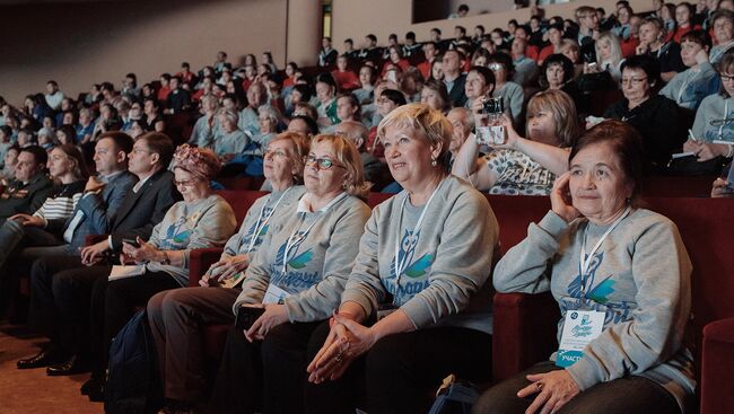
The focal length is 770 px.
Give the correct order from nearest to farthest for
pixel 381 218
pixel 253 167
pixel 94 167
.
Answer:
pixel 381 218, pixel 253 167, pixel 94 167

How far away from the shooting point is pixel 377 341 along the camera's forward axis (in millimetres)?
1881

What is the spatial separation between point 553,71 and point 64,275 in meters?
3.19

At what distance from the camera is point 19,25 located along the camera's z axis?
1352cm

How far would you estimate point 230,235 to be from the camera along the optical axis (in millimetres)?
3178

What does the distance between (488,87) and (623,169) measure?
2795 mm

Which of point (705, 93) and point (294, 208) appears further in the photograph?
point (705, 93)

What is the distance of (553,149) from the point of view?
7.56ft

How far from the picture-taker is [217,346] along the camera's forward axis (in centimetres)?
255

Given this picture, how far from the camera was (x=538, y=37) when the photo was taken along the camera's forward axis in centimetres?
832

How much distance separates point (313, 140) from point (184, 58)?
458 inches

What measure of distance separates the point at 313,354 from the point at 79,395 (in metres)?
1.31

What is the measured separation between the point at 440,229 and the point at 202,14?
12.4 meters

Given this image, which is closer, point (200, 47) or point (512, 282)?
point (512, 282)

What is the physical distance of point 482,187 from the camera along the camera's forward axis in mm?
2828

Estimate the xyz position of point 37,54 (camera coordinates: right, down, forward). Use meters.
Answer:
(-5.80, -2.68, 13.57)

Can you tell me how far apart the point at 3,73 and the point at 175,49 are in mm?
3030

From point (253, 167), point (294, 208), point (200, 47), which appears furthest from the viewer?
point (200, 47)

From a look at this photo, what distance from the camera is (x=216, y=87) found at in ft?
29.9

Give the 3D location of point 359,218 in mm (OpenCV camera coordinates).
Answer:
(-23, 35, 2391)

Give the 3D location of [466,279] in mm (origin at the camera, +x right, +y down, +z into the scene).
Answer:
(250, 181, 1925)

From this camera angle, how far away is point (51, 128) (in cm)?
976

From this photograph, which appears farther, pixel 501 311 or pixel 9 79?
pixel 9 79
